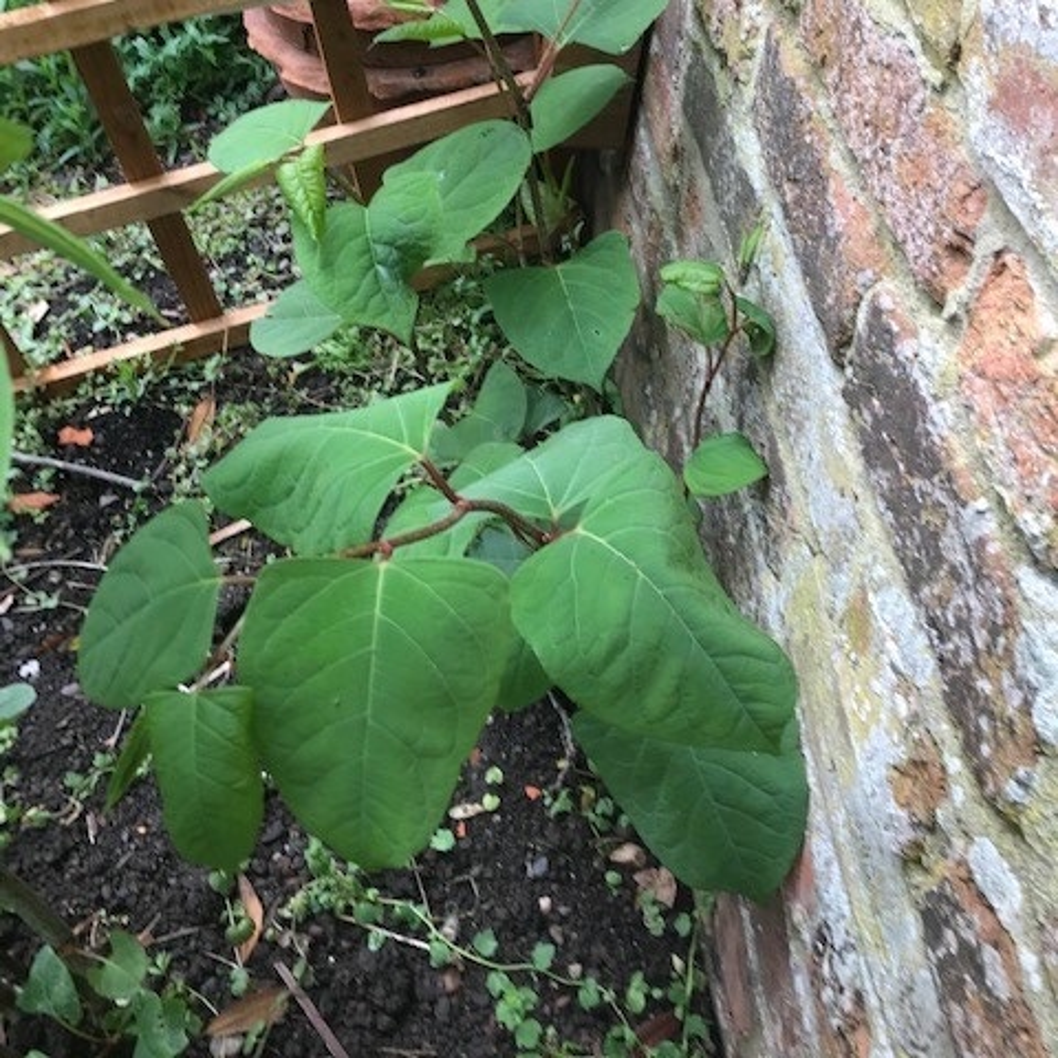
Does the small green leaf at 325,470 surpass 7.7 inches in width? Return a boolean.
false
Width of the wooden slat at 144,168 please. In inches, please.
I'd say 0.8 inches.
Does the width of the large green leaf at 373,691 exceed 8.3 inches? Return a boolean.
false
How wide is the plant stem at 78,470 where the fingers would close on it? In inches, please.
Around 0.2 inches across.
